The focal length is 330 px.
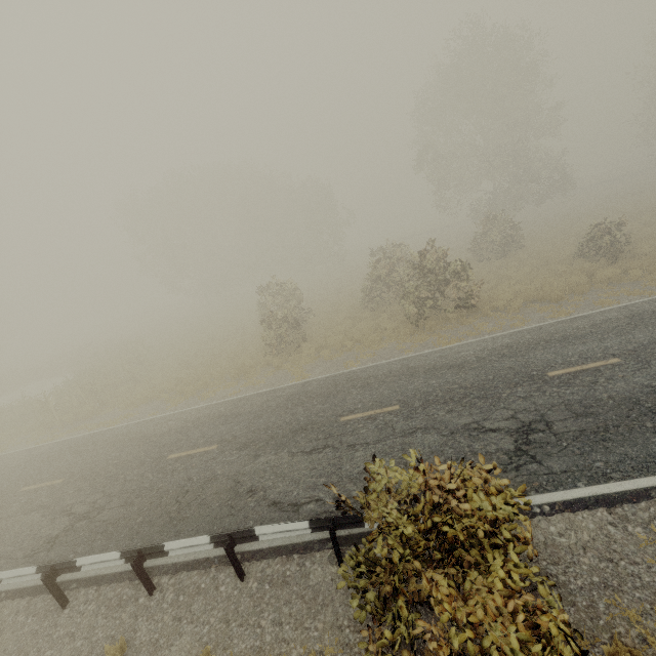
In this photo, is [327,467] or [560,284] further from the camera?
[560,284]

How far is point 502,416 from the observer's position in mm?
7902

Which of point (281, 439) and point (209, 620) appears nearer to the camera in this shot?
point (209, 620)

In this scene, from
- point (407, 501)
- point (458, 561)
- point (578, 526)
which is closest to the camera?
point (458, 561)

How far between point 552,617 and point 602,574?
2.47m

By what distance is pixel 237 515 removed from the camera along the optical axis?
7.50 meters

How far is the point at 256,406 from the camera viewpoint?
488 inches

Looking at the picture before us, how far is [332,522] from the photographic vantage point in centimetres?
581

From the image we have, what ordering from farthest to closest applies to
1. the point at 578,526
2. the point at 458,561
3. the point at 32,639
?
the point at 32,639 > the point at 578,526 > the point at 458,561

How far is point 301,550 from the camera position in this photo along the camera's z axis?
6.32 m

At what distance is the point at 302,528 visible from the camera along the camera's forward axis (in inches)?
235

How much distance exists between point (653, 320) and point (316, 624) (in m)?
12.2

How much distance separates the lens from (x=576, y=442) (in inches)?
261

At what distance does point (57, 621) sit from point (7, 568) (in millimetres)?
3002

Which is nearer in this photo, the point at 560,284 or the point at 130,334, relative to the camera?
the point at 560,284

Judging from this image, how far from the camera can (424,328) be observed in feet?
51.0

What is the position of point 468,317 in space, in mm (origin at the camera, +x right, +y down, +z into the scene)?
(6358, -486, 14797)

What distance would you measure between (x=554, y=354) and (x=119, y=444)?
1559 centimetres

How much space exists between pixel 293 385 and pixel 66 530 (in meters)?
7.84

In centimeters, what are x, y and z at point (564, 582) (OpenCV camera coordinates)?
(339, 366, 471)
